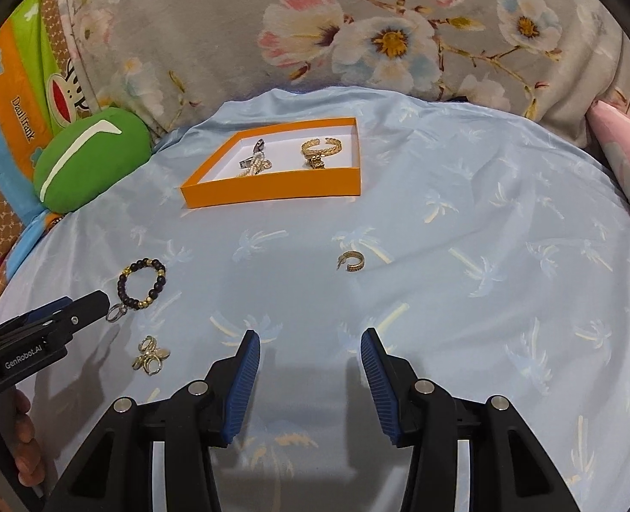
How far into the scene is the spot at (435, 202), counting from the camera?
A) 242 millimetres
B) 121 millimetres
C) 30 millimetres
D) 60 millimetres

A

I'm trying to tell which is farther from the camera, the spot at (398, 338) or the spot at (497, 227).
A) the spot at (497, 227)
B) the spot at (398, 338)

A

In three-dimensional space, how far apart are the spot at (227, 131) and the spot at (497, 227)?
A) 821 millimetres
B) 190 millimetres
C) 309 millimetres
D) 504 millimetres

D

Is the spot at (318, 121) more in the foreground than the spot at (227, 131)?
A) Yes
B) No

A

